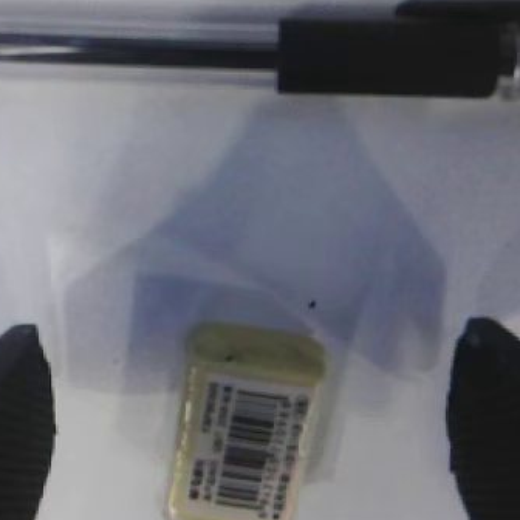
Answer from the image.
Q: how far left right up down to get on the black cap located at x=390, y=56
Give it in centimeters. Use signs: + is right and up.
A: [+2.0, +4.6]
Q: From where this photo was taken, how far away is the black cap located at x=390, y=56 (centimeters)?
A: 10.2
